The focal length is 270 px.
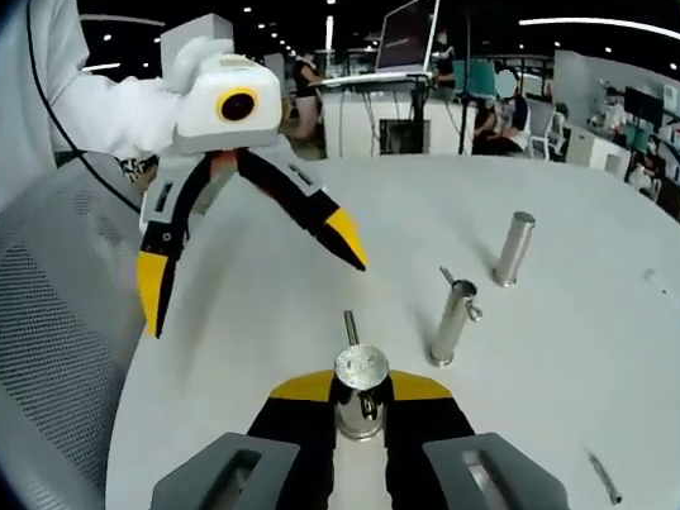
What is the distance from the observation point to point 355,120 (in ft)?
6.08

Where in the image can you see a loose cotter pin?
(603,477)

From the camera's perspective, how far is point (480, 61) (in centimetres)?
126.9

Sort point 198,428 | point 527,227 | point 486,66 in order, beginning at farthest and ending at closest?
point 486,66, point 527,227, point 198,428

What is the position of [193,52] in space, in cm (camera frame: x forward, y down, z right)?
(11.9, -13.4, -9.9)

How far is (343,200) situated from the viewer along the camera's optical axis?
35.2 centimetres

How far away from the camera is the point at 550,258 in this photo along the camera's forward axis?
22.6 cm

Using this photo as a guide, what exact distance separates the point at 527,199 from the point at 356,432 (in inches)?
16.06

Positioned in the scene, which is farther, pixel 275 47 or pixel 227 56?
pixel 275 47

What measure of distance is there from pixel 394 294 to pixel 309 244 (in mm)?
106

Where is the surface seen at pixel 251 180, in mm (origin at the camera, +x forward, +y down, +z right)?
(207, -61, -73)

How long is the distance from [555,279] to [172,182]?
337 mm

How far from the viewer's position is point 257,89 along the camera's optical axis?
5.46 inches

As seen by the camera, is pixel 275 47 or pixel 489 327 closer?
pixel 489 327

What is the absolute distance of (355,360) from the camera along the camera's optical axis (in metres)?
0.09

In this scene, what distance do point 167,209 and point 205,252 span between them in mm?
140

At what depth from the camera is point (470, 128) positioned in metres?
1.80

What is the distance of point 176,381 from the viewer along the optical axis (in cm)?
14.7
